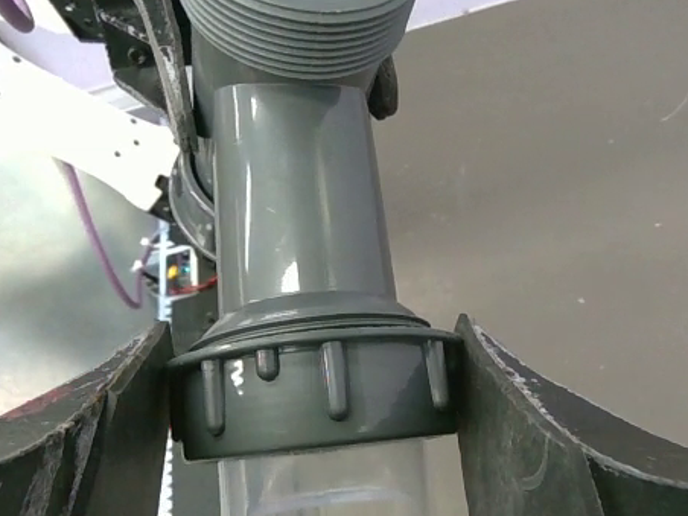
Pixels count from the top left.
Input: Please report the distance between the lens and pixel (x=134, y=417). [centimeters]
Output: It's about 10.3 cm away.
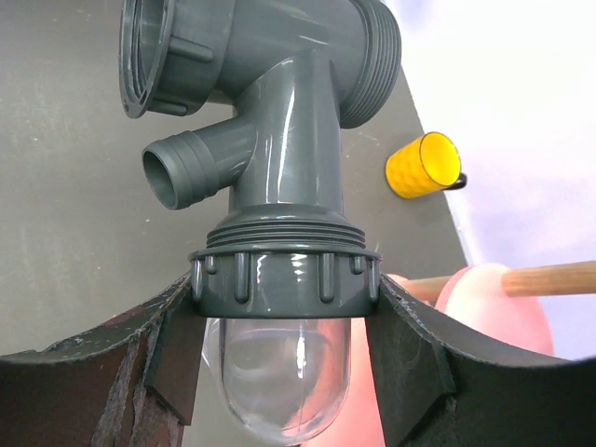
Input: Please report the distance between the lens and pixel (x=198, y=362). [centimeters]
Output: It's about 12.7 cm away.
